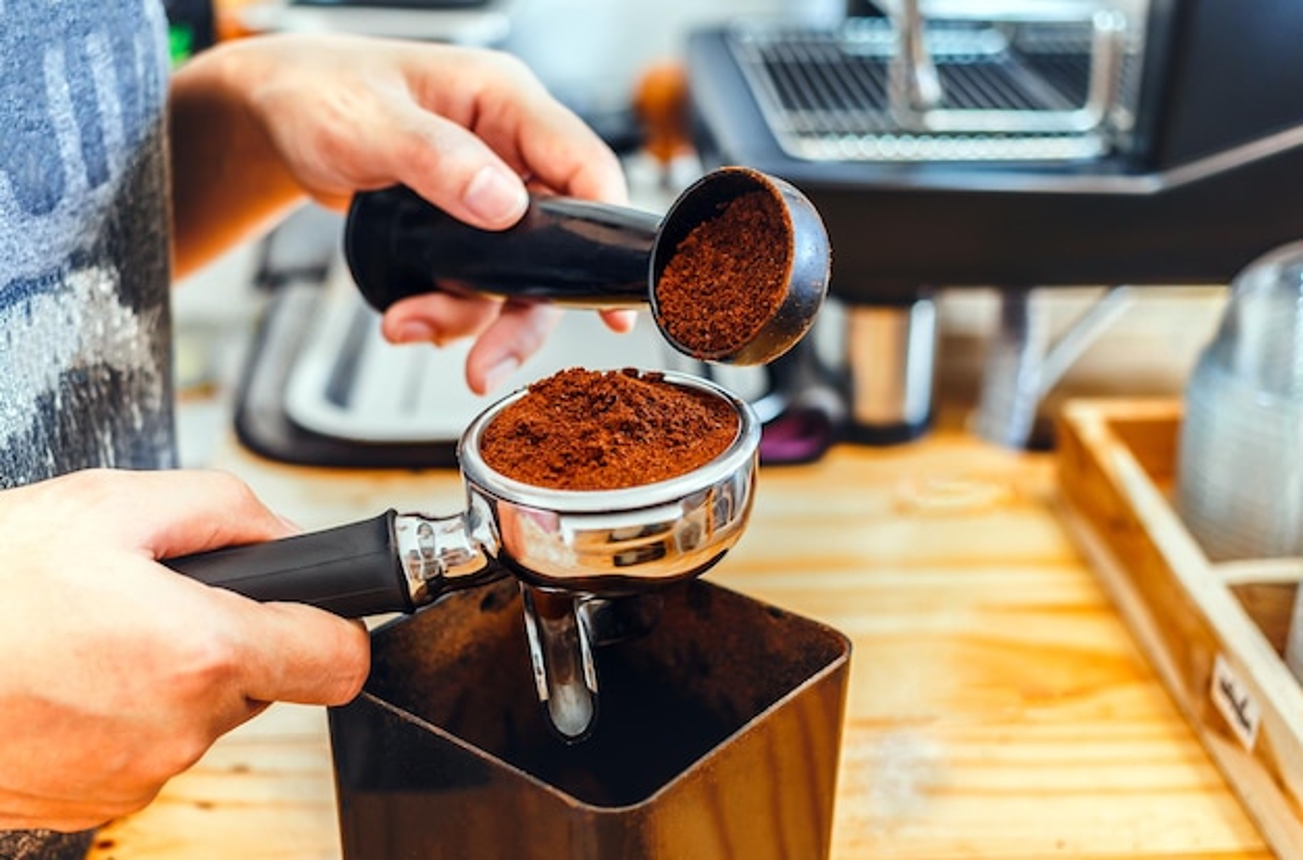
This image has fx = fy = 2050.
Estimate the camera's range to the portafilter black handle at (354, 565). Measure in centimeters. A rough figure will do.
The portafilter black handle at (354, 565) sits about 52 centimeters away.

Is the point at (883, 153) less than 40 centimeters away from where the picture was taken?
No

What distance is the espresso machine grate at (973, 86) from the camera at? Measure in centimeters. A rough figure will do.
Around 96 centimeters.

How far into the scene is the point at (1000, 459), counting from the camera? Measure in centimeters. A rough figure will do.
The point at (1000, 459) sits about 85 centimeters away.

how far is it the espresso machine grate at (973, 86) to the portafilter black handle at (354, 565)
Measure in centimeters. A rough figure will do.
Roughly 54 centimeters in a straight line.

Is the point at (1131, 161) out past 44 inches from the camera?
No

